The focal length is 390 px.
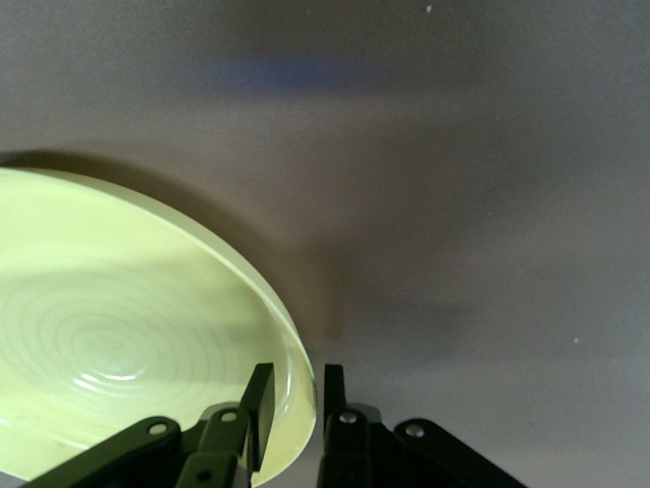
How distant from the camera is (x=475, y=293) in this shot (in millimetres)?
145

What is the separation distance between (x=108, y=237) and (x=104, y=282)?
2.3 cm

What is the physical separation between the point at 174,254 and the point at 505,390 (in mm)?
150

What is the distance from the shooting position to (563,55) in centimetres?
10.3

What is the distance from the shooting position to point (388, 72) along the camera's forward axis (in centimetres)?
10.7

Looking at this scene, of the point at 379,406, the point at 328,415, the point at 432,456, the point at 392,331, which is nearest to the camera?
the point at 432,456

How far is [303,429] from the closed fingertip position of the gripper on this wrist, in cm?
2.3

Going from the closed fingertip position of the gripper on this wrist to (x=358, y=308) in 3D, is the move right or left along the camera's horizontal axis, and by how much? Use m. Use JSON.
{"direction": "right", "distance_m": 0.023}

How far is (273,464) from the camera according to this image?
0.600 ft

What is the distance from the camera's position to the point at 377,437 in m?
0.114

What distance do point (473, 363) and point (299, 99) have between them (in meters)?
0.126

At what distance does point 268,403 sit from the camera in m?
0.148

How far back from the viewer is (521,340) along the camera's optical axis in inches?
6.13

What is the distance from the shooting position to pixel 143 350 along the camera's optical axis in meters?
0.169

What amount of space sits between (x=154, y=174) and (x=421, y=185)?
0.086 metres

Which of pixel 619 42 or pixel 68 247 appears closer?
pixel 619 42

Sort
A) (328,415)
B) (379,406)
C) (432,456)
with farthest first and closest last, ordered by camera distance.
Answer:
1. (379,406)
2. (328,415)
3. (432,456)

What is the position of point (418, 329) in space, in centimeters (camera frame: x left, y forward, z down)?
(-3.6, 15.6, 3.3)

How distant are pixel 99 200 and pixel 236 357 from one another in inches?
3.21

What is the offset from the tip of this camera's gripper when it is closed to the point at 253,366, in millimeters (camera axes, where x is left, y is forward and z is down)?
(21, 4, -8)

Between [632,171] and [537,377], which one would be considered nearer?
[632,171]

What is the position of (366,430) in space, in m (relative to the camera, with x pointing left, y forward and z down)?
(-0.011, 0.112, 0.053)

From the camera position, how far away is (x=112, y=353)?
171 millimetres

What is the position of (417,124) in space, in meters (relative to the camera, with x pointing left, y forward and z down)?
(-0.026, 0.114, -0.035)

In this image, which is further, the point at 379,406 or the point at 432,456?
the point at 379,406

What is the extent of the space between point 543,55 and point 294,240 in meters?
0.091

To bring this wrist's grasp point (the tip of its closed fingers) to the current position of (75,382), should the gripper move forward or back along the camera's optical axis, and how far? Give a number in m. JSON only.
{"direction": "forward", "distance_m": 0.020}
